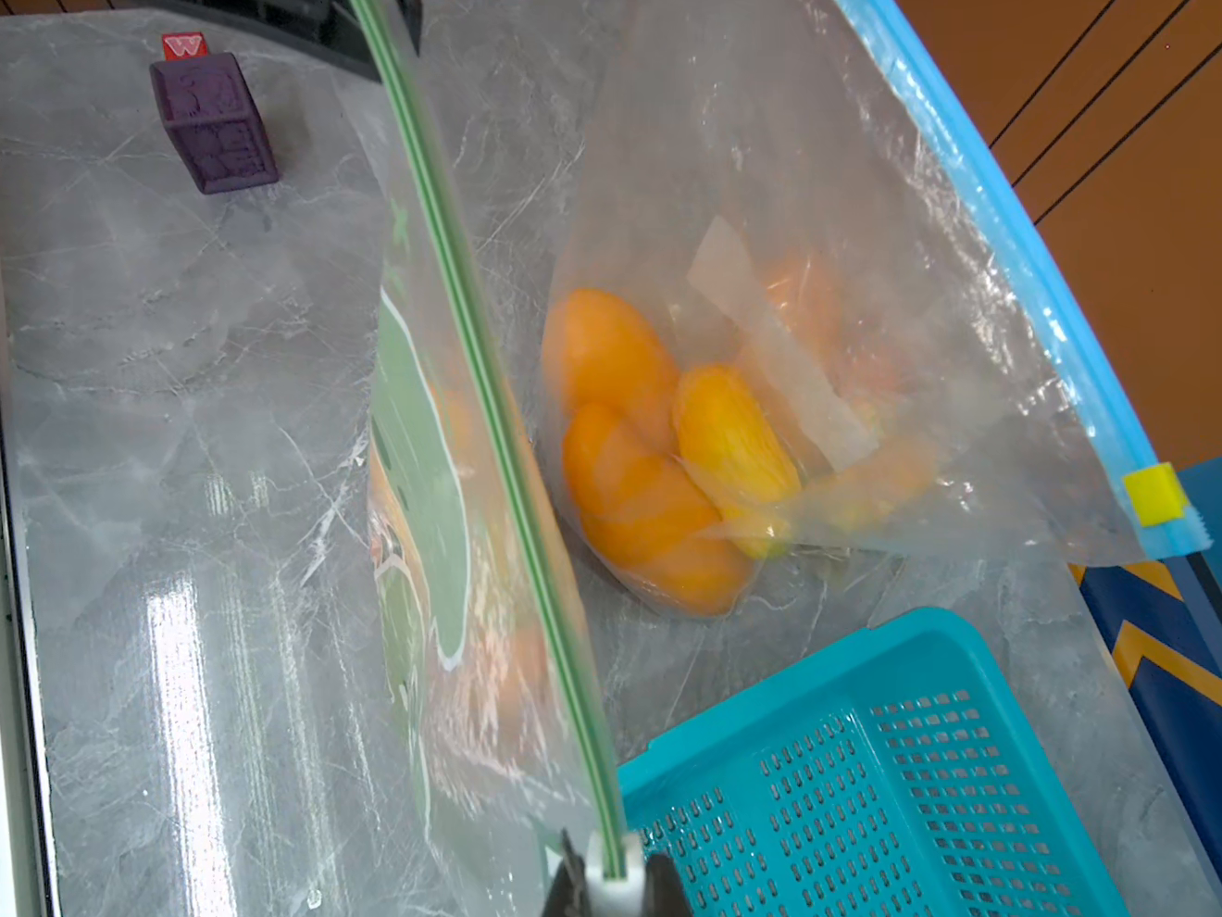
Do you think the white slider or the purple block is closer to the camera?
white slider
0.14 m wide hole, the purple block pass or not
yes
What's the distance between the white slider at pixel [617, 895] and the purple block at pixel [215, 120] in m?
0.527
